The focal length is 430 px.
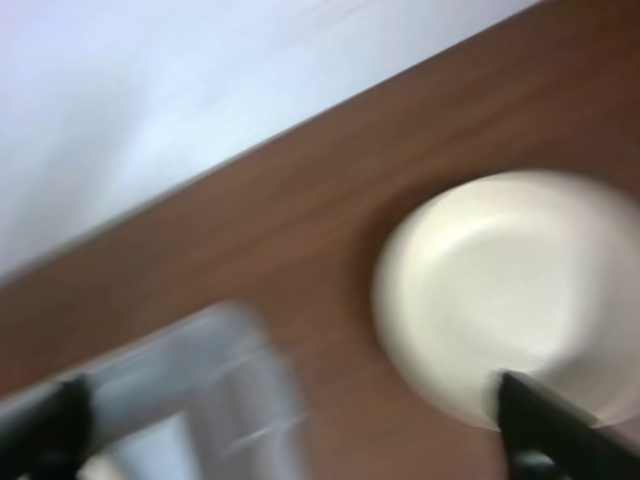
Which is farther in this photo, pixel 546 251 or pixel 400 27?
pixel 400 27

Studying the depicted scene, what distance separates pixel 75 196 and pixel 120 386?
211 millimetres

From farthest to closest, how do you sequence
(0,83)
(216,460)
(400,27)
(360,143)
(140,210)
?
1. (140,210)
2. (360,143)
3. (400,27)
4. (216,460)
5. (0,83)

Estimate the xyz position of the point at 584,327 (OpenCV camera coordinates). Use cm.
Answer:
(21.7, 7.2, 37.4)

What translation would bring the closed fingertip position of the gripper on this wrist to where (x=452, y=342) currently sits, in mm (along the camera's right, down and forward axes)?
(123, 55, 295)

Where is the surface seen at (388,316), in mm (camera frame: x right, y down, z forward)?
(63, 71, 408)

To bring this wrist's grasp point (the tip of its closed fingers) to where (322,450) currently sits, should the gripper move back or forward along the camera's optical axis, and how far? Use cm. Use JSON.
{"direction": "forward", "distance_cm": 28.8}

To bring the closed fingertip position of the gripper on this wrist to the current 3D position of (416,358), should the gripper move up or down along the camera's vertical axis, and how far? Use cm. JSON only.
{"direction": "down", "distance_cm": 7.0}

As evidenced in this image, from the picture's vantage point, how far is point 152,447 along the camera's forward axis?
410mm

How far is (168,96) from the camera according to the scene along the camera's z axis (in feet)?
1.284

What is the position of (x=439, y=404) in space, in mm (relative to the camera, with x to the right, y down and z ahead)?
(101, 140, 377)

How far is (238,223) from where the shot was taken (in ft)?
1.542

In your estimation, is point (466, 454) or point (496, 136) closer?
point (466, 454)

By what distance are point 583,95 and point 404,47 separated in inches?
7.02

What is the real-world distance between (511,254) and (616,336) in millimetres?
101

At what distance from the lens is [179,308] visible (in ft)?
1.482

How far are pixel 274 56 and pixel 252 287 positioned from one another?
22.6cm

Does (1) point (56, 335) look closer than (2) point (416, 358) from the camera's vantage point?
No

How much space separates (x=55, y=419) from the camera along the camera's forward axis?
3.17 inches

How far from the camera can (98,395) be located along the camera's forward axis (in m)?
0.438

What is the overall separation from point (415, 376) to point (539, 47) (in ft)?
1.176

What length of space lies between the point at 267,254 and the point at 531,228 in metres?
0.251

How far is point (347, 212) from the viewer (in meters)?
0.449

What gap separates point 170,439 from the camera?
1.344 feet

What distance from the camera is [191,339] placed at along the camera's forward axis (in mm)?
438

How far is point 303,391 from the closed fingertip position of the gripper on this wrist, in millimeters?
325

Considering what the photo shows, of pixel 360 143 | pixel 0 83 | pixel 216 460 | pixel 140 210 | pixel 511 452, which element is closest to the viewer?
pixel 511 452
